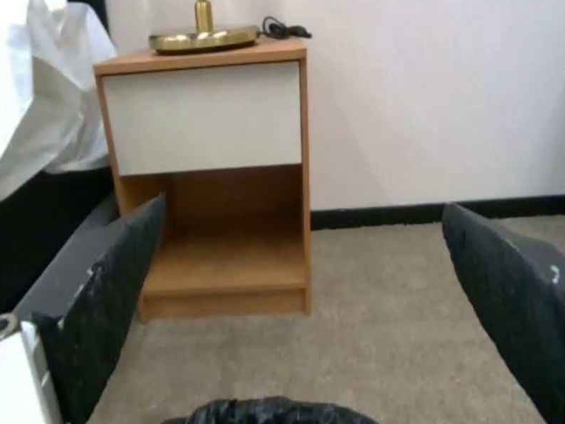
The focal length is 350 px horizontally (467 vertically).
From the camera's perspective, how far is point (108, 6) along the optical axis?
3.063ft

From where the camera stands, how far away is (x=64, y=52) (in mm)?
495

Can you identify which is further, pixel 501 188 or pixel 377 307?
pixel 501 188

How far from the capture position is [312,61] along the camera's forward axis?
0.953 meters

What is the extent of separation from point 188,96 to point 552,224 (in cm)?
106.7

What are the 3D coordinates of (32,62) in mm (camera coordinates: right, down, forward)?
(-316, -142, 432)

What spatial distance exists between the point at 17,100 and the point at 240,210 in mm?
700

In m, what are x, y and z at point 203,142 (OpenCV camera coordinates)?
(-0.155, -0.102, 0.677)

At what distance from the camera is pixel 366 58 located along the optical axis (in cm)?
94.9

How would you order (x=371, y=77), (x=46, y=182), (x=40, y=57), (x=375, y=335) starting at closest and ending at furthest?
(x=40, y=57), (x=46, y=182), (x=375, y=335), (x=371, y=77)

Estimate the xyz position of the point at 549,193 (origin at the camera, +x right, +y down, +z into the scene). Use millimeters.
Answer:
(815, -43, 1057)

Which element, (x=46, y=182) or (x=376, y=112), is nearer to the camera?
(x=46, y=182)

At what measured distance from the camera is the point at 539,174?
104.0cm

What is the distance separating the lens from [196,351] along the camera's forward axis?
0.740 metres

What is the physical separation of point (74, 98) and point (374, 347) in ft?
2.104

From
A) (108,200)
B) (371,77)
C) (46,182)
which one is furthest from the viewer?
(371,77)

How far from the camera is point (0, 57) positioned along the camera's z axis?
0.383 m

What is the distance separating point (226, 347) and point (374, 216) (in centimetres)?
56.7

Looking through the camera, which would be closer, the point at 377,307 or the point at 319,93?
the point at 377,307

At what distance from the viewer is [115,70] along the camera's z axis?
63.5 cm

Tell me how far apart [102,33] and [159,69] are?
0.358m

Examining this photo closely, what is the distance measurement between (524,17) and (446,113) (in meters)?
0.255

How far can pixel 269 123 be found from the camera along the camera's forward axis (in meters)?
0.665
